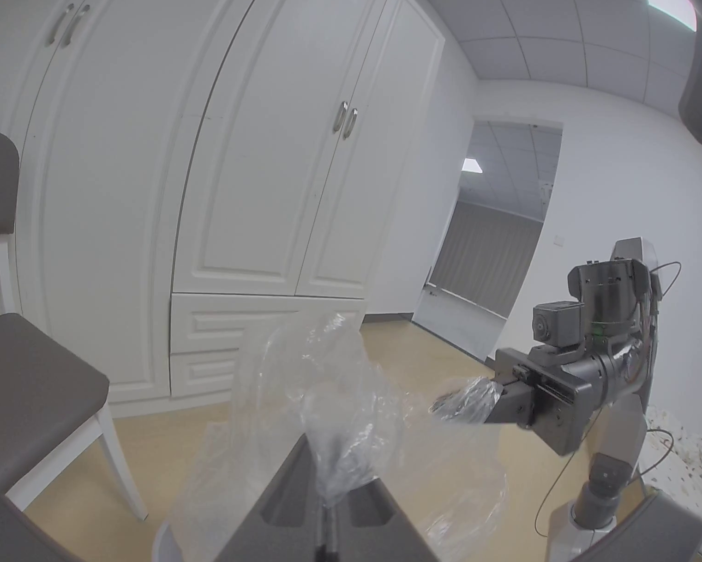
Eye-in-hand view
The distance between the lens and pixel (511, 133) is 9 feet.
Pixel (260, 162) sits 2 feet from the camera.
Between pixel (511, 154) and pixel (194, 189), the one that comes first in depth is pixel (194, 189).
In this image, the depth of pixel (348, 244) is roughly 3 feet.
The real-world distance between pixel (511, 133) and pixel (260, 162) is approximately 13 feet.
